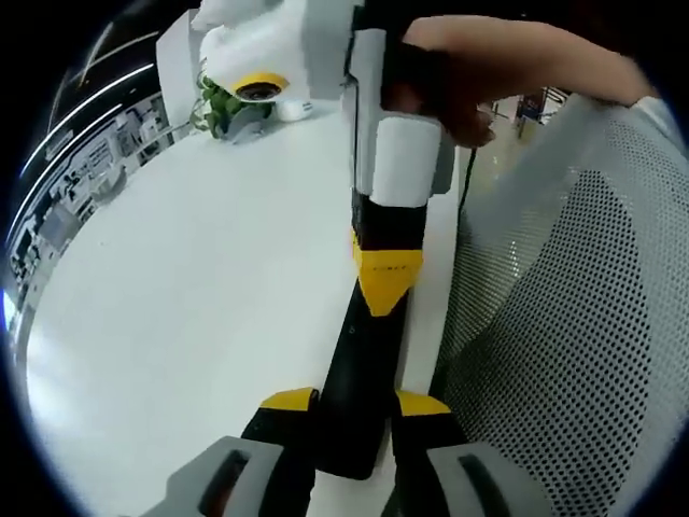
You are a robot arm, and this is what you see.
Compare the depth of the spot at 253,295 and the spot at 304,239. Which is farther?
[A] the spot at 253,295 [B] the spot at 304,239
Answer: B
The spot at 366,241 and the spot at 342,376: which one is nearer to the camera?
[A] the spot at 342,376 [B] the spot at 366,241
Answer: B
Checking: how far is the spot at 283,194 from my camera right now?
[A] 10.0 inches [B] 16.2 inches
Answer: A
depth from camera for the spot at 171,223
[A] 5.8 inches [B] 9.4 inches [C] 3.6 inches
Answer: B
For the log: distance between the spot at 171,223 and the spot at 262,364?
[A] 10.4 inches [B] 40.6 inches [C] 25.7 inches [D] 16.3 inches
Answer: A
Find the distance between the spot at 342,376 and the spot at 283,194.
[A] 6.2 inches [B] 8.9 inches
Answer: B
Tell me if the spot at 262,364 is beyond 8 inches from the camera.
[A] Yes [B] No
Answer: B
